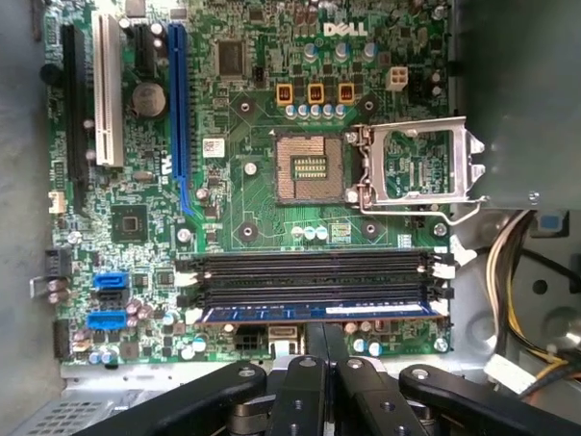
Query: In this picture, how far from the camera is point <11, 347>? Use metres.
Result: 0.20
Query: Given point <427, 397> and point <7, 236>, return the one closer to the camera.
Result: point <427, 397>
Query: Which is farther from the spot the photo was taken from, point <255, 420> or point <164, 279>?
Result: point <164, 279>
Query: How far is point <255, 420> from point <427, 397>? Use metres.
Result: 0.05
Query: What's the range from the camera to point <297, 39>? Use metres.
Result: 0.23
